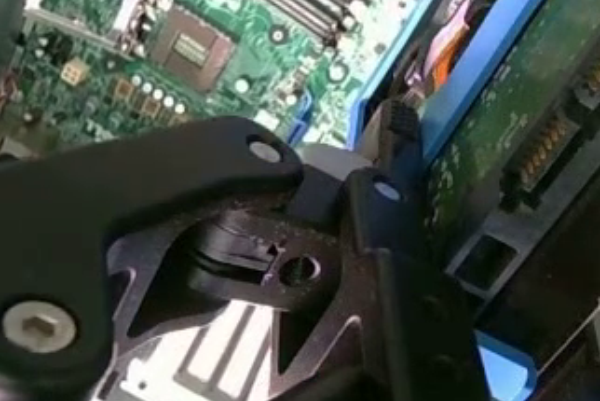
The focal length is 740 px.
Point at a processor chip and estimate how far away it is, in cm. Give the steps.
Location: (192, 51)
Edge pixels: (160, 33), (223, 69)
Size in the image = √((223 − 160)² + (69 − 33)²) = 73 px
True size ≈ 4.1 cm
Distance = focal length × true size ÷ size in the image = 740 × 4.1 ÷ 73 = 41.6 cm
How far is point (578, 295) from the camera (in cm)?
12.9
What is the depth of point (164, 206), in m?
0.090
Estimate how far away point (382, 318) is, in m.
0.087
